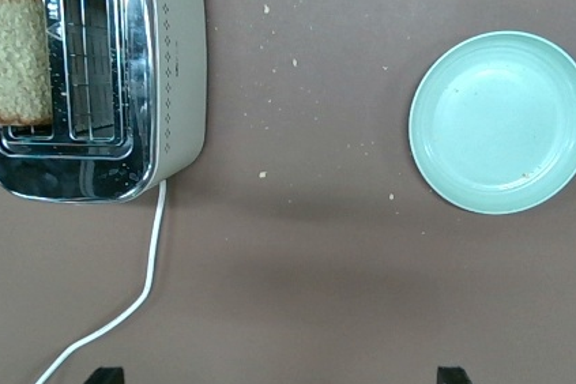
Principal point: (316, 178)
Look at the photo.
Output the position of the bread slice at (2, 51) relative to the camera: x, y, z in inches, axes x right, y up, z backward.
(-9.4, 3.8, -15.6)
